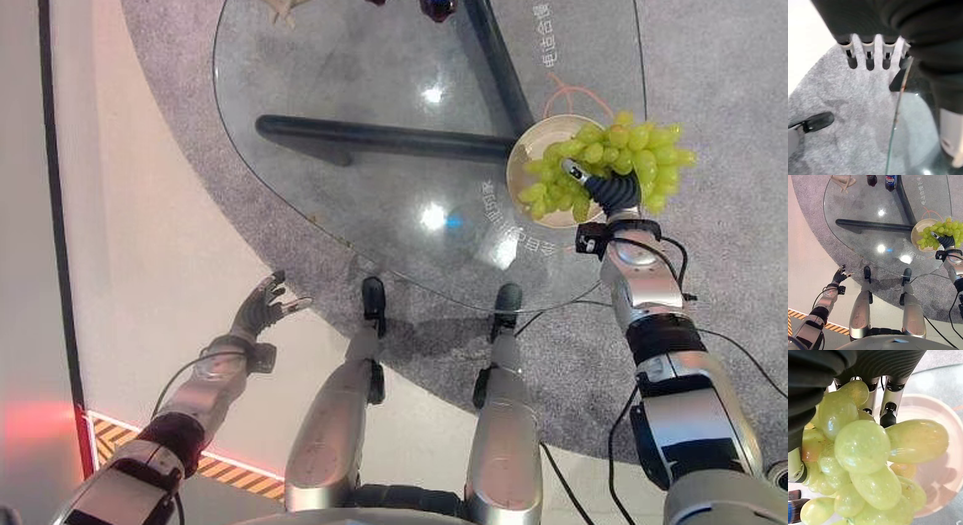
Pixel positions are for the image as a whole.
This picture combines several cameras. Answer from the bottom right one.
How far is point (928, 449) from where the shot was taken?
0.083 metres

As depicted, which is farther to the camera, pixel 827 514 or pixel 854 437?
pixel 827 514

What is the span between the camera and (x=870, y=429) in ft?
0.220

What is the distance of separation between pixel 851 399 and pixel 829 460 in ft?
0.134

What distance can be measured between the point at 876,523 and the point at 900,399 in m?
0.106

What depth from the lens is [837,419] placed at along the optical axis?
0.074 m

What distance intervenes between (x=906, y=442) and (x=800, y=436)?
6.1 cm

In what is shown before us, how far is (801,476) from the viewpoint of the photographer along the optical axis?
0.075 m

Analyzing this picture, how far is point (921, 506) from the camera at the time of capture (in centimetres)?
9.6

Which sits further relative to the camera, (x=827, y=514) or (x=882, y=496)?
(x=827, y=514)

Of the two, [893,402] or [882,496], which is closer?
[882,496]

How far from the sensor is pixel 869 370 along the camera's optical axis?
0.290 ft

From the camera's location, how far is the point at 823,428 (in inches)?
3.07

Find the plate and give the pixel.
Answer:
[946, 459]

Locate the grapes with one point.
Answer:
(861, 451)

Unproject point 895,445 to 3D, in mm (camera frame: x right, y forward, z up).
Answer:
(13, 85, -6)

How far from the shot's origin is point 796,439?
58mm

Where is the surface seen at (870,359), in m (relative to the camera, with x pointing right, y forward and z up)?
(-0.004, 0.077, 0.044)

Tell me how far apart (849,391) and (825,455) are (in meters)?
0.048
